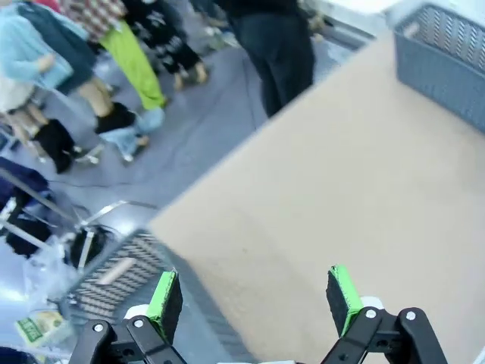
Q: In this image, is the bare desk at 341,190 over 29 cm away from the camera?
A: Yep.
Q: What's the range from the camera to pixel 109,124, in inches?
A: Looks like 70.6 in.
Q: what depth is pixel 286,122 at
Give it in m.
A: About 0.570 m from the camera.
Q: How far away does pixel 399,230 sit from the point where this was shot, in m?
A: Around 0.384 m.
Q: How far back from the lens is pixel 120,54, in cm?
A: Approximately 179.9 cm.
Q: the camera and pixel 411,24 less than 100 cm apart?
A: Yep.
